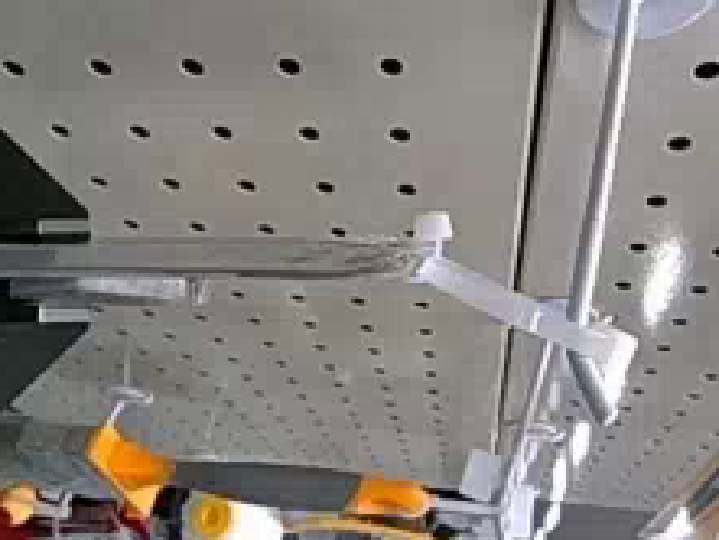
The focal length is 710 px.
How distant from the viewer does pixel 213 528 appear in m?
0.423

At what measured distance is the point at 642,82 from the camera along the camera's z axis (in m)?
0.186

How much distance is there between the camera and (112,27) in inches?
7.83

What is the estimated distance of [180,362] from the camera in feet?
1.447

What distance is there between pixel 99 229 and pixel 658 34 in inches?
9.01

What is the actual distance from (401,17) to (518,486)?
0.185m

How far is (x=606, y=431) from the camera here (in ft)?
1.438

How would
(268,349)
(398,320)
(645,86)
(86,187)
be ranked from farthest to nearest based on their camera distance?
1. (268,349)
2. (398,320)
3. (86,187)
4. (645,86)

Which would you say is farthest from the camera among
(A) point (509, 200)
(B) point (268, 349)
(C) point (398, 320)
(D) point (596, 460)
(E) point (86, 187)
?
(D) point (596, 460)

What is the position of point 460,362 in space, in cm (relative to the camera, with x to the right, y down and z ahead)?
(5.4, 5.0, 37.6)

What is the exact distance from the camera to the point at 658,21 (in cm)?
16.5

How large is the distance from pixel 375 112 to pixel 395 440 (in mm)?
355

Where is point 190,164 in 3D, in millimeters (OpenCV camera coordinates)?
(-60, -37, 250)

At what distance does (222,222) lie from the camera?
28.2cm

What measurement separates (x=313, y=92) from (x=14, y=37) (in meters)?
0.089

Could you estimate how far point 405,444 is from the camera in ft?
1.720

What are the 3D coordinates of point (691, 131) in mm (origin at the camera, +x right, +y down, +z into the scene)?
(95, -40, 199)

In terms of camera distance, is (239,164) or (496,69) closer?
(496,69)

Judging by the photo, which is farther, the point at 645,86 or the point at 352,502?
the point at 352,502

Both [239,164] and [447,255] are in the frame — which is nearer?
[239,164]

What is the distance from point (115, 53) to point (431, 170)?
10.4 cm

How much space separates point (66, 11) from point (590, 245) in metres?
0.155

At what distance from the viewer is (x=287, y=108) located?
21.8 centimetres
